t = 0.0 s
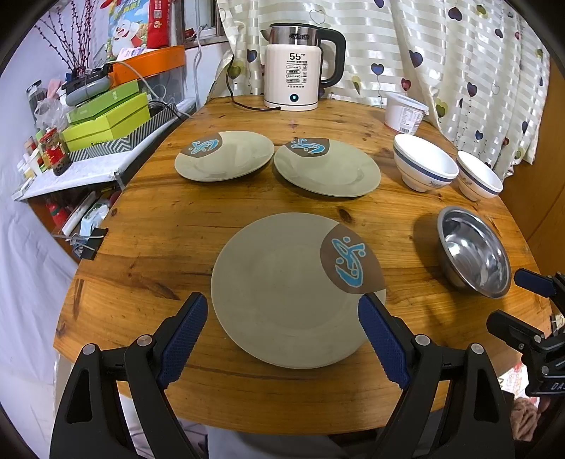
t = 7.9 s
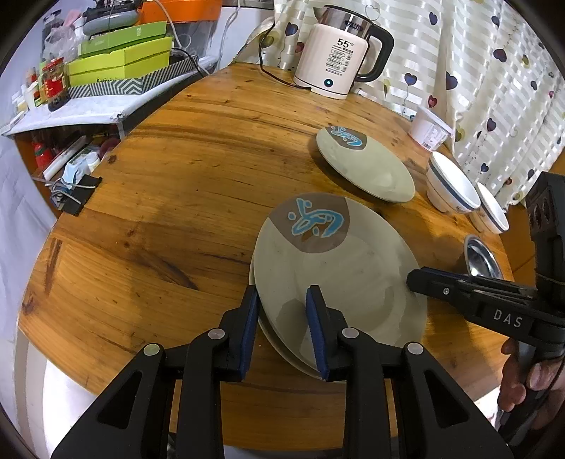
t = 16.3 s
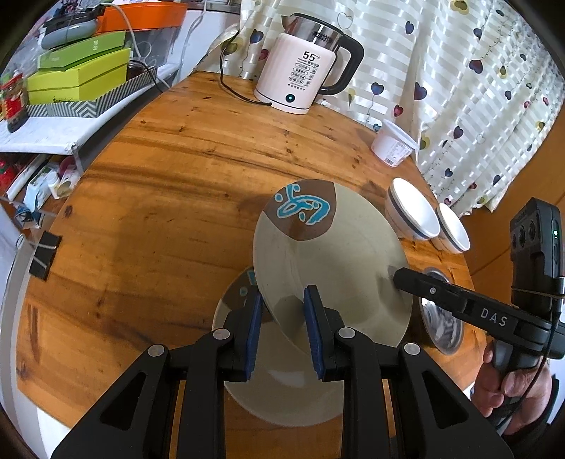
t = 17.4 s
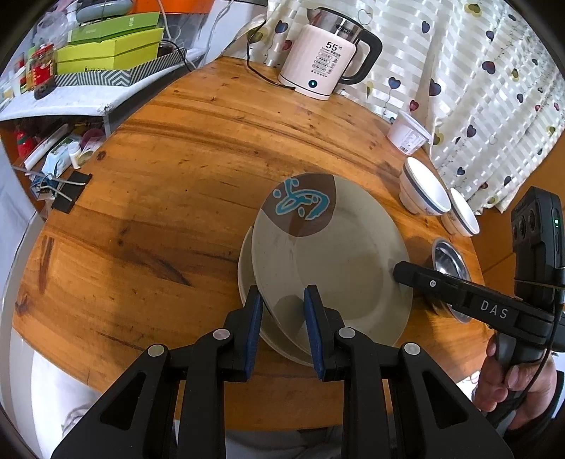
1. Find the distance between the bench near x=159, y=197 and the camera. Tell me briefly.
Depth: 6.9 inches.
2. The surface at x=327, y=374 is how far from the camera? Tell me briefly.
Somewhere near 2.5 inches.
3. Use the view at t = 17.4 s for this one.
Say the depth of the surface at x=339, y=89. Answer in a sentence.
It's 21.8 inches away.
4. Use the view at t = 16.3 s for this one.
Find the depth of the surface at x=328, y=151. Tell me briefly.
15.4 inches or so.
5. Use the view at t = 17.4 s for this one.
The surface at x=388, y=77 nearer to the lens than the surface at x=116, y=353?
no
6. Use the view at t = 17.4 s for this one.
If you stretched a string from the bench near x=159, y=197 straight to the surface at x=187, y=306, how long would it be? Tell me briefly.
About 4.1 inches apart.
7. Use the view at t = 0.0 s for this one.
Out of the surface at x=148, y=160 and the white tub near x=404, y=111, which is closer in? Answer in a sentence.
That's the surface at x=148, y=160.
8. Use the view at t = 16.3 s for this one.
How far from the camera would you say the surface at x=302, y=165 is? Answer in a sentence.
It's roughly 12.8 inches from the lens.
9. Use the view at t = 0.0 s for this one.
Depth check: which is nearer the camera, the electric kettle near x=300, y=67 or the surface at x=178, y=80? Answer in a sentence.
That would be the electric kettle near x=300, y=67.
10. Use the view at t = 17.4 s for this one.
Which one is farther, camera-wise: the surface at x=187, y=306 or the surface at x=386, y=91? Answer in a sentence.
The surface at x=386, y=91 is farther.
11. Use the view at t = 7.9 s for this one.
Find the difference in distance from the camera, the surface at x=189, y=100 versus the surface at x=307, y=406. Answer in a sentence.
The surface at x=189, y=100 is farther by 6.7 inches.
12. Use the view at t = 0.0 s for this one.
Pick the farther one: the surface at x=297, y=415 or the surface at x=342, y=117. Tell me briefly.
Probably the surface at x=342, y=117.
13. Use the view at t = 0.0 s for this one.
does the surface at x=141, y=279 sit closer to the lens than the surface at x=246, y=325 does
no
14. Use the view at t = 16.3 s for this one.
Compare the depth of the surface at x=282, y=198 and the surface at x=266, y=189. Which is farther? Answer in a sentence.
The surface at x=266, y=189 is further.
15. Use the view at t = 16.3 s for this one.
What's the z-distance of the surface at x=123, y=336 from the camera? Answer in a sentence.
The camera is 4.9 inches from the surface at x=123, y=336.
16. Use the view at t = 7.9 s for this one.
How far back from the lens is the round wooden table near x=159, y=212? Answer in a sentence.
That's 6.4 inches.
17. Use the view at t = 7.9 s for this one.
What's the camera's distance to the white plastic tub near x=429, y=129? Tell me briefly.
14.9 inches.
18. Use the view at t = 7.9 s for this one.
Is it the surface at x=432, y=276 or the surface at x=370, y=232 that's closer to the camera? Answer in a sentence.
The closer one is the surface at x=432, y=276.
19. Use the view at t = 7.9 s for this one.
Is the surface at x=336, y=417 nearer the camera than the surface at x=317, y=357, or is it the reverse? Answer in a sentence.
Pretty sure it's the surface at x=317, y=357.
